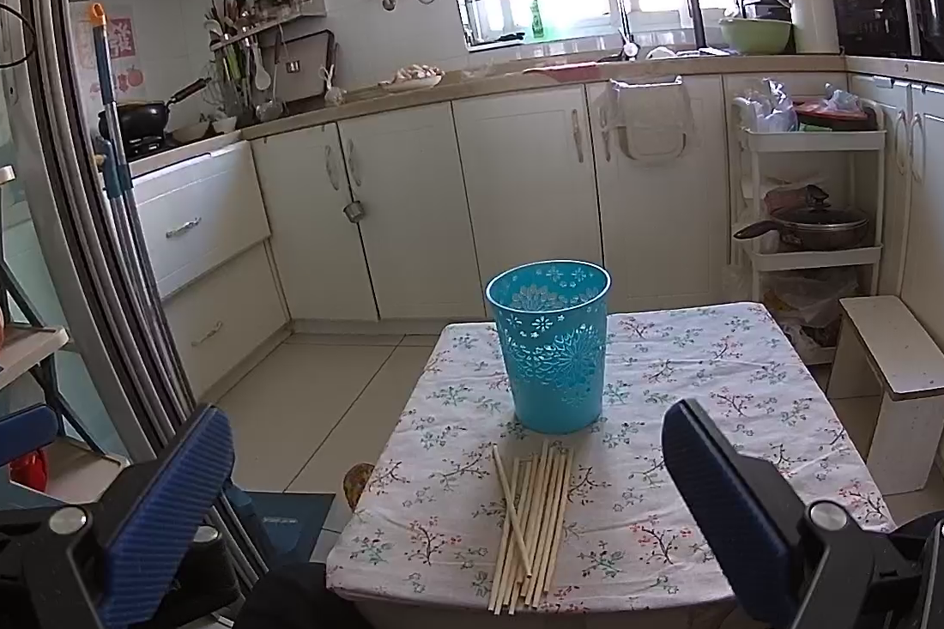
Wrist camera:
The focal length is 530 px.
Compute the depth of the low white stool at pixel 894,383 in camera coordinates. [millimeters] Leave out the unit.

648

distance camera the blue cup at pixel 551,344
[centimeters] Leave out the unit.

50.1

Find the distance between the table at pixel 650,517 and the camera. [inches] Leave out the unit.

15.8

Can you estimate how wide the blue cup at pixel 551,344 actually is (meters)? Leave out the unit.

0.111

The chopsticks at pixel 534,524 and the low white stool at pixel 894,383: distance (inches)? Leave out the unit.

28.8

